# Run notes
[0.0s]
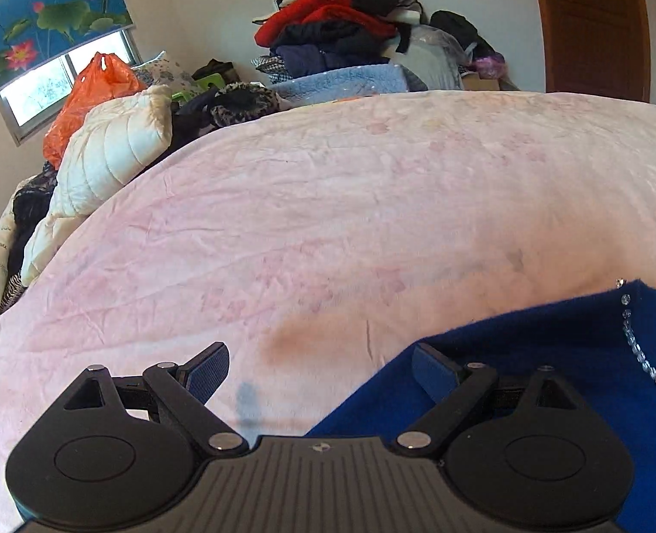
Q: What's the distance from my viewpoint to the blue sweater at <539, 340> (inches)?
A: 4.9 inches
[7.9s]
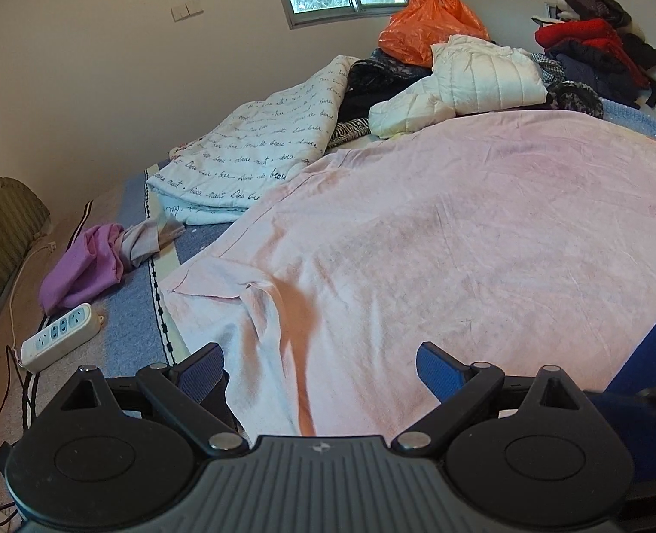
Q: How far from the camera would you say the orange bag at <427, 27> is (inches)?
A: 29.6 inches
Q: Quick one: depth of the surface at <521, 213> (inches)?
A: 12.9 inches
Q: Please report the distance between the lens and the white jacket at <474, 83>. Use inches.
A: 24.3 inches
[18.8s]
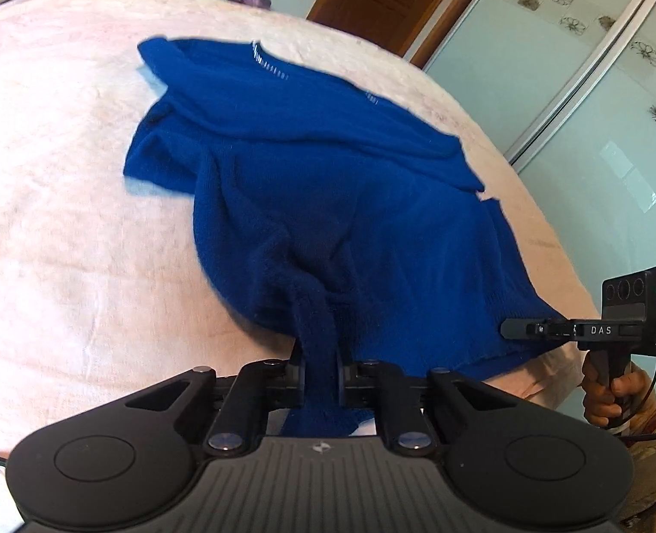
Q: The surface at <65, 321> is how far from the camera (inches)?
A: 4.4 inches
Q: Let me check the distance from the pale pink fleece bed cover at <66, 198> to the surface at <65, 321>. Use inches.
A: 3.2 inches
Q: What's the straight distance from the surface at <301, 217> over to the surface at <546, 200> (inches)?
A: 38.3 inches
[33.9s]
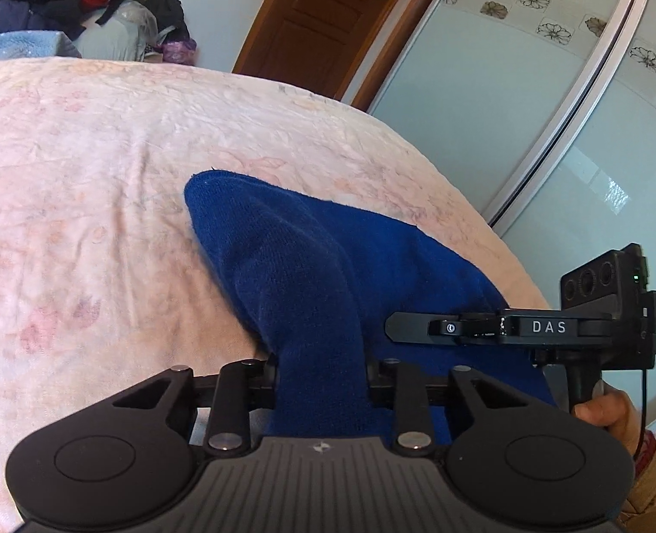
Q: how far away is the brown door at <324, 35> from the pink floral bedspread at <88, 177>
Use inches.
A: 92.7 inches
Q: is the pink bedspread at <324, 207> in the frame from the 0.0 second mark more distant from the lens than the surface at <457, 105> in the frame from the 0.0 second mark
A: no
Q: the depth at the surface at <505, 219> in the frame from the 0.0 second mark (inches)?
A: 7.9 inches
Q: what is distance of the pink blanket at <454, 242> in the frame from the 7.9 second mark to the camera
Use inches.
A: 12.5 inches
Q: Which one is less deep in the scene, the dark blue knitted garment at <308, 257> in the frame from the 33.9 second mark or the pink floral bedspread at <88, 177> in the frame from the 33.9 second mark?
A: the dark blue knitted garment
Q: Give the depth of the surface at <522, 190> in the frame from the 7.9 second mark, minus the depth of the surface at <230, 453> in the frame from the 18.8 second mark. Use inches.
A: 12.1 inches
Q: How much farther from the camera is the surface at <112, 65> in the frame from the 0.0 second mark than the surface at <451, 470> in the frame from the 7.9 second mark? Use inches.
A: 23.9 inches
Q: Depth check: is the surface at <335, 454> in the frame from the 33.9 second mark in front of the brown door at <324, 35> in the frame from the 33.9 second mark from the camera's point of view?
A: yes
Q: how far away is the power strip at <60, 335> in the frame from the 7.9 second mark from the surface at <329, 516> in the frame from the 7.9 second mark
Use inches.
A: 20.8 inches
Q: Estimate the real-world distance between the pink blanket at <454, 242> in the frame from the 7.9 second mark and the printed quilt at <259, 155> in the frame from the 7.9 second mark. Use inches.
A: 19.0 inches
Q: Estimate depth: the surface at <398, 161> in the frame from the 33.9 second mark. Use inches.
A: 20.4 inches
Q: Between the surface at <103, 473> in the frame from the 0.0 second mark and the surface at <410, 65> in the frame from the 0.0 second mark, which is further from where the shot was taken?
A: the surface at <410, 65> in the frame from the 0.0 second mark
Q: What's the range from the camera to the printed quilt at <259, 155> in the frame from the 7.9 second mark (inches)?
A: 25.6 inches
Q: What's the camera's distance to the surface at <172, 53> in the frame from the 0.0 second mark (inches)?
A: 75.2 inches
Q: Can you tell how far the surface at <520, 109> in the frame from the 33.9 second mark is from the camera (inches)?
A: 28.4 inches
